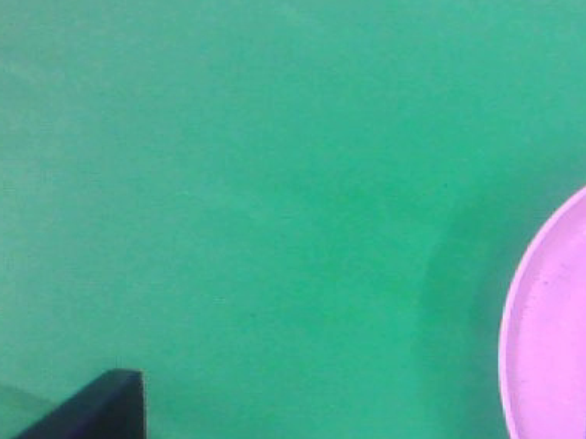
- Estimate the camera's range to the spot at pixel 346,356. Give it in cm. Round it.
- Roughly 35cm from the viewpoint.
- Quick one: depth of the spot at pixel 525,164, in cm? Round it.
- It's about 38cm away.
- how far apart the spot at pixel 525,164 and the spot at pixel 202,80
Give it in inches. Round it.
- approx 7in
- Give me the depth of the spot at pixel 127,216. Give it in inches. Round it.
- The depth is 15in.
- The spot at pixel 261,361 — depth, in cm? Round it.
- 35cm.
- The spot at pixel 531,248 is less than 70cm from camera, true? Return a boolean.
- True
